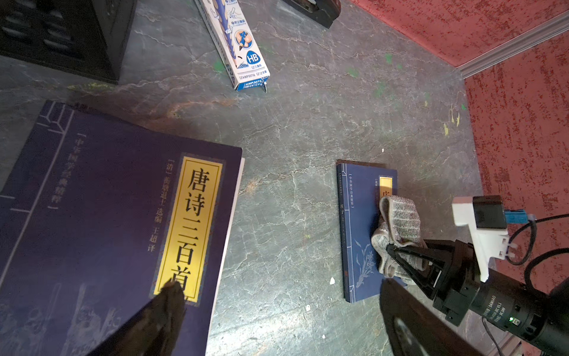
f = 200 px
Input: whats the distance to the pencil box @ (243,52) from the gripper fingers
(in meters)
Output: about 0.250 m
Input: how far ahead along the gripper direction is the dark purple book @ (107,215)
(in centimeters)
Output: about 4.7 cm
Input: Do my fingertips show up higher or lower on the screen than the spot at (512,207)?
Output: lower
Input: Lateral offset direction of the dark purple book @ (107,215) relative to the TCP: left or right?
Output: left
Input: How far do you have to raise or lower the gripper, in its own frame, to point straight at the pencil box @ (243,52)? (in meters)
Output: up: 0.104 m
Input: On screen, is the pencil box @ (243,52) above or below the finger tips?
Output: above
